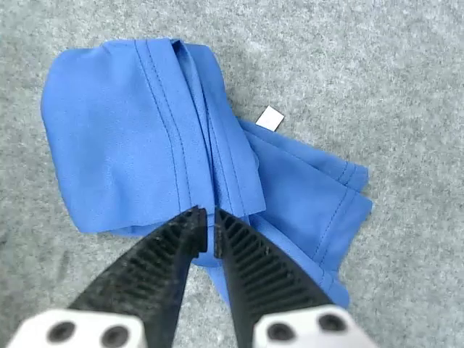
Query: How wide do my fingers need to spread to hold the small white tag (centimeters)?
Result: 1.5
